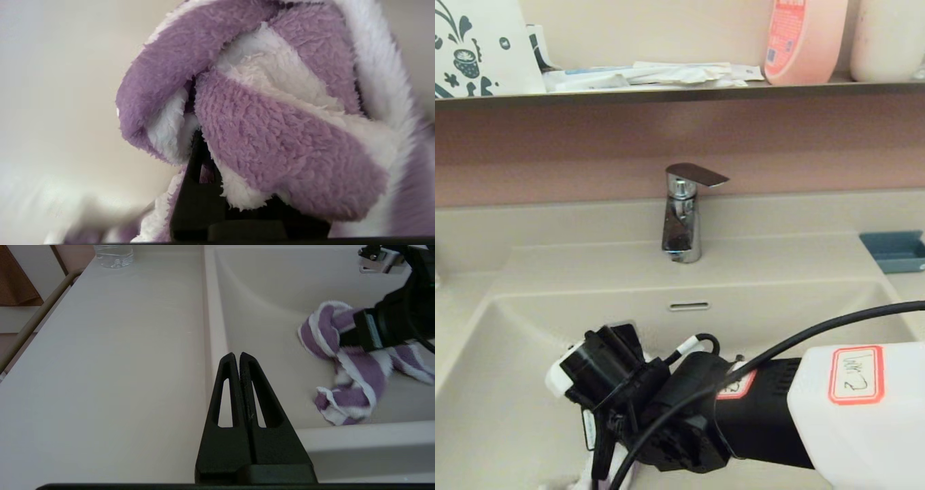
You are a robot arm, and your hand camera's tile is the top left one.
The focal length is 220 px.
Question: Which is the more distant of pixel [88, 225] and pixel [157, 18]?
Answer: pixel [88, 225]

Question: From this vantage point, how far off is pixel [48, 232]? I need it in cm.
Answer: approx. 18 centimetres

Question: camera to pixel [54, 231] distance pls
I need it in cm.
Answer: approx. 18 centimetres

